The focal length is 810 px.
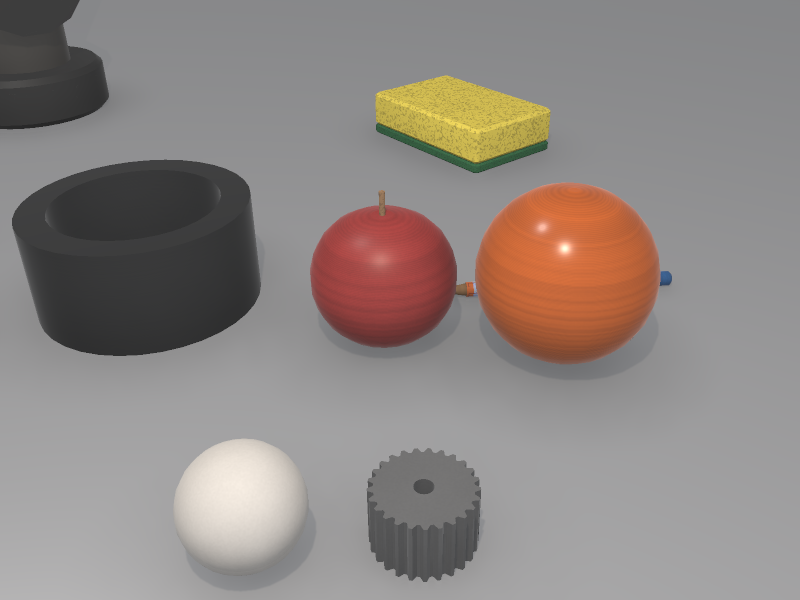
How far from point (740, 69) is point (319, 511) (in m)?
0.607

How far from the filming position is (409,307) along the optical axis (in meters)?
0.320

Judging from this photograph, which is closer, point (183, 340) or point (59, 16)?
point (183, 340)

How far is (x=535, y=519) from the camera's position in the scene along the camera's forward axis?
0.265m

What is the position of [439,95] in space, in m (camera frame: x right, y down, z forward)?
(0.027, -0.140, 0.560)

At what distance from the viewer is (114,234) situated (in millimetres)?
407

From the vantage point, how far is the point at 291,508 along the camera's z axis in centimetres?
23.3

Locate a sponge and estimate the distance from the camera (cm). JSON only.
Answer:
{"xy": [462, 122], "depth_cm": 51.2}

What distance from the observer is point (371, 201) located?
0.480 meters

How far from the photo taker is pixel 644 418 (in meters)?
0.308

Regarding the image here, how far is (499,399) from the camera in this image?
31.9cm

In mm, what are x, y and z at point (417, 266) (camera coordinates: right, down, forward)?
(7, -13, 318)

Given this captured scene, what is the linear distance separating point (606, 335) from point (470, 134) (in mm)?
233

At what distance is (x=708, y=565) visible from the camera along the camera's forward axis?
0.249 meters

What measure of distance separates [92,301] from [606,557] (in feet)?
0.725

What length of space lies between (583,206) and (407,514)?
0.133 meters

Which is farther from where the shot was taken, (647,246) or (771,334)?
(771,334)

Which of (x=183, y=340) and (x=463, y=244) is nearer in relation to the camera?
(x=183, y=340)
